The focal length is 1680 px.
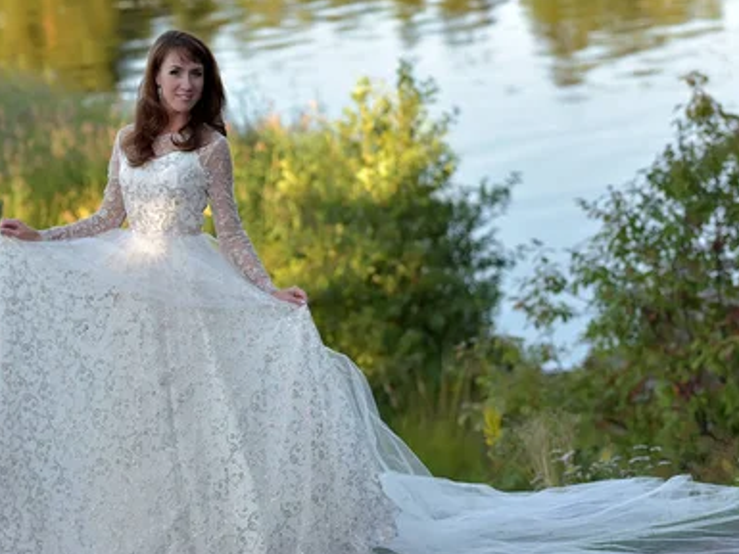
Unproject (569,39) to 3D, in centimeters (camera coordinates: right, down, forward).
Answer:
(327, -390, 2759)

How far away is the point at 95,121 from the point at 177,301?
1054 cm

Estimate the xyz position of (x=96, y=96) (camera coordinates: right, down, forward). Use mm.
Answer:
(-2797, -1851, 17225)

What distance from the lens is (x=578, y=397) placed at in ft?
29.1

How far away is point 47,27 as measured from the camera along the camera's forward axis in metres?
26.6

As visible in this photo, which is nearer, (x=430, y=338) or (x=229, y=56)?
(x=430, y=338)

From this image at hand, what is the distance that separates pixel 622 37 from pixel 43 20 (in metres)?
9.36

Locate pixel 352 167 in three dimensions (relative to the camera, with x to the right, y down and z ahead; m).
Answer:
(-0.13, -0.82, 12.64)

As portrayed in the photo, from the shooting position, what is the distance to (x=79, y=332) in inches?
214

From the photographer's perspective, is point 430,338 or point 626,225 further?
point 430,338

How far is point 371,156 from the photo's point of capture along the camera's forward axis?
40.8 ft

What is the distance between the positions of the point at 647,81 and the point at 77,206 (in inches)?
516

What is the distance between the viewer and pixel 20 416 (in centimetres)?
537

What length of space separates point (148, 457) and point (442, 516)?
3.92 ft

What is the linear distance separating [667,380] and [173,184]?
12.4ft

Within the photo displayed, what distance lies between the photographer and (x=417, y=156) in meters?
12.3

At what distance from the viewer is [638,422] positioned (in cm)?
877

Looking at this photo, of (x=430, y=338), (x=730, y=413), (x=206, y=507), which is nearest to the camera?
(x=206, y=507)

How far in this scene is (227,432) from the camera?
17.4 ft

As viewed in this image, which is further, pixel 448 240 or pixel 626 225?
pixel 448 240

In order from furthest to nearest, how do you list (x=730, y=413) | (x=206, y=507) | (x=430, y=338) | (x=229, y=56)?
(x=229, y=56), (x=430, y=338), (x=730, y=413), (x=206, y=507)

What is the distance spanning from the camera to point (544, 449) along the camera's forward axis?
725cm

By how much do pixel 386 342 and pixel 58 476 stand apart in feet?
22.7
